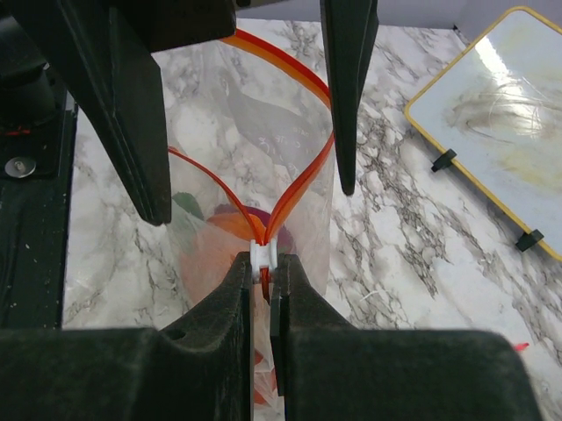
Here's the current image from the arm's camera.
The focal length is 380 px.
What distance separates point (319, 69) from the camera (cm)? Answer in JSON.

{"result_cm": 62.7}

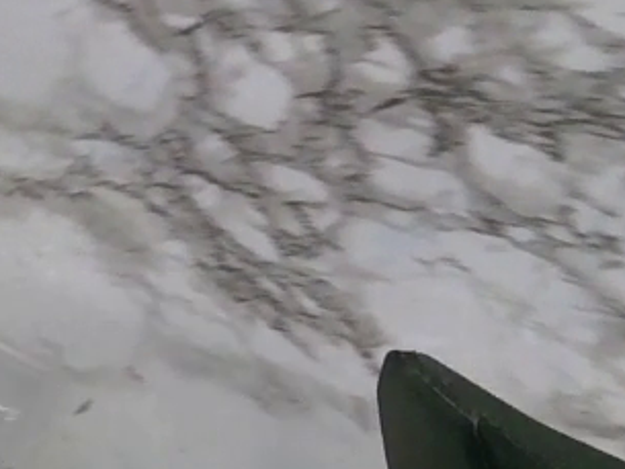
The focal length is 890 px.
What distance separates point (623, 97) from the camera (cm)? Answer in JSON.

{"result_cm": 32.4}

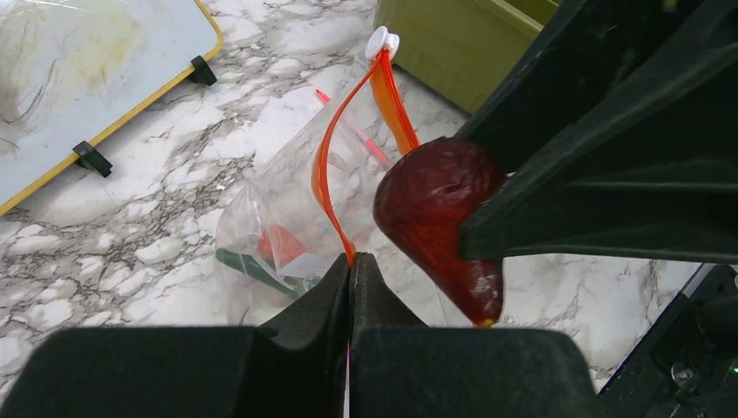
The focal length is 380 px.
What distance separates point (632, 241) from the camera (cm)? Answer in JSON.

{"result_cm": 11.1}

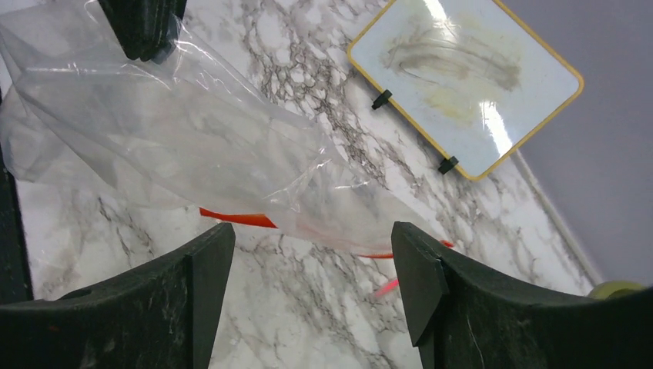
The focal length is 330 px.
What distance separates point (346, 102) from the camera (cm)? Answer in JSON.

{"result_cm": 53.3}

